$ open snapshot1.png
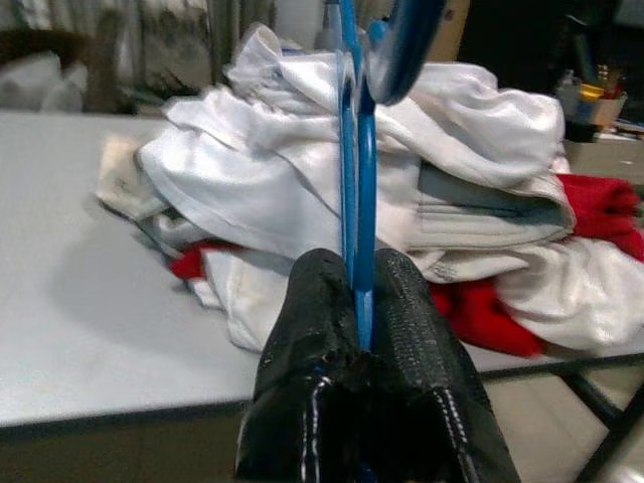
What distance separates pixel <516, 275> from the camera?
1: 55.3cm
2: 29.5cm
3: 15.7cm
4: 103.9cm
2: 29.5cm
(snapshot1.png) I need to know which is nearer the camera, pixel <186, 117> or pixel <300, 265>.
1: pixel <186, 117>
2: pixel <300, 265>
2: pixel <300, 265>
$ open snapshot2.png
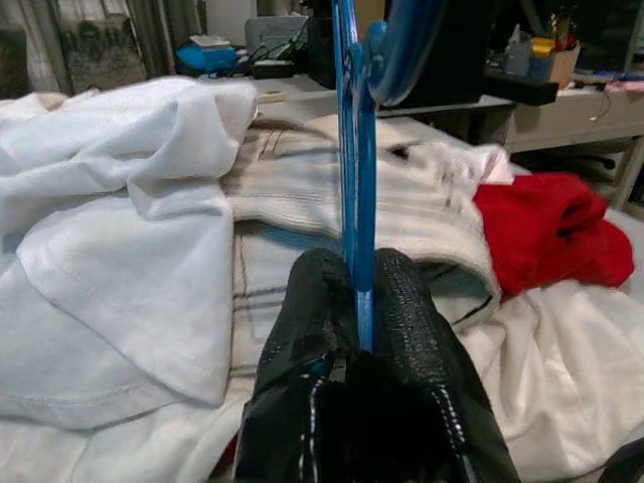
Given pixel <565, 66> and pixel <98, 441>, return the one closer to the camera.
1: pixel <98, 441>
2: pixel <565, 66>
1: pixel <98, 441>
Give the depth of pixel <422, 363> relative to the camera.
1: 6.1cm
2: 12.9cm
1: 6.1cm
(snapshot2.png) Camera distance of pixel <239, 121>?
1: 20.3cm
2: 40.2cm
1: 20.3cm
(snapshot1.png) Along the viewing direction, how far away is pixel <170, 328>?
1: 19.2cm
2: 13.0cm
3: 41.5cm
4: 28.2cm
4: 28.2cm
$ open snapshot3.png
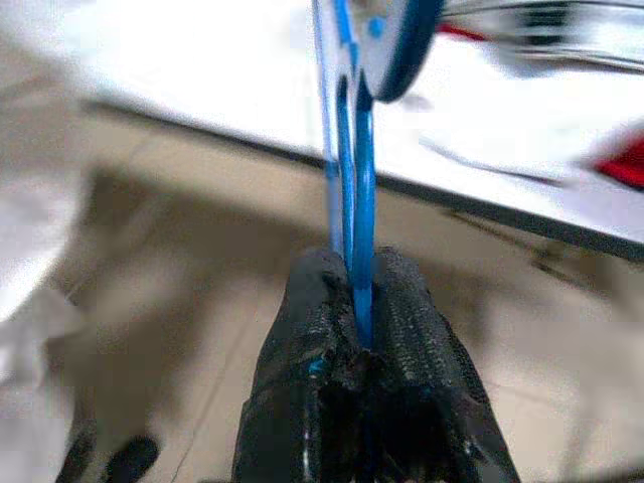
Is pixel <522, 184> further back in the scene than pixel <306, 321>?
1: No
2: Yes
2: Yes
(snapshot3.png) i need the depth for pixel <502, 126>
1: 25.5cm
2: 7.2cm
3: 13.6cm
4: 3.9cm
1: 25.5cm
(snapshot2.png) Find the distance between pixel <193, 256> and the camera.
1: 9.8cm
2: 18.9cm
2: 18.9cm
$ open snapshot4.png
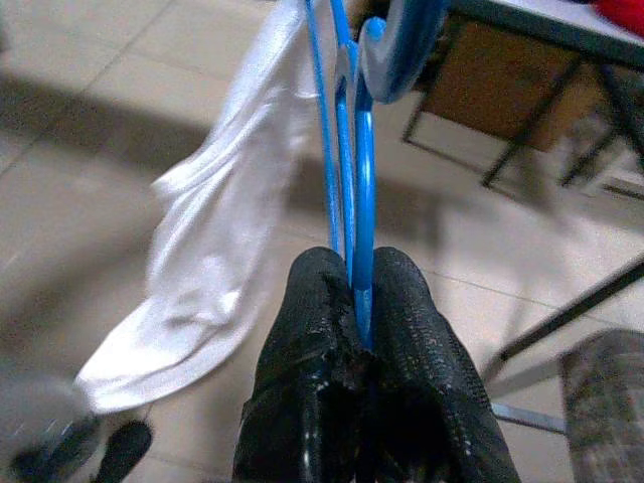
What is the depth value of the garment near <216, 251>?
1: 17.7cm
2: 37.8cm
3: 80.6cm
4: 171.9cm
2: 37.8cm
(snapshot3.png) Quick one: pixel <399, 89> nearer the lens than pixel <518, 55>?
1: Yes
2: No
1: Yes
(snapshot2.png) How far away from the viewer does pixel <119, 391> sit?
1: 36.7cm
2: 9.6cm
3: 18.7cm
3: 18.7cm
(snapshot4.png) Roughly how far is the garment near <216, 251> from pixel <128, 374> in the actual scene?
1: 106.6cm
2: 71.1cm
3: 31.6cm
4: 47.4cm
3: 31.6cm
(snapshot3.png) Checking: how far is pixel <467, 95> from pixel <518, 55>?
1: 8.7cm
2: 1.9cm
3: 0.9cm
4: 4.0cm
4: 4.0cm
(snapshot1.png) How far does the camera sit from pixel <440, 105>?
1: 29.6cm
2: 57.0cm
1: 29.6cm
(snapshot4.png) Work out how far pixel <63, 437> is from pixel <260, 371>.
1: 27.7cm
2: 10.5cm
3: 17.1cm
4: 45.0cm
4: 45.0cm
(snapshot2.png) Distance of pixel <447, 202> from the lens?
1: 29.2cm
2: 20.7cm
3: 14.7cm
2: 20.7cm
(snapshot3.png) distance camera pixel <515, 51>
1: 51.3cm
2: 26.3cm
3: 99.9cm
2: 26.3cm
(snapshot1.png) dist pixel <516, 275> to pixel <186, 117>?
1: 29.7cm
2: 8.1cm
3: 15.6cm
1: 29.7cm
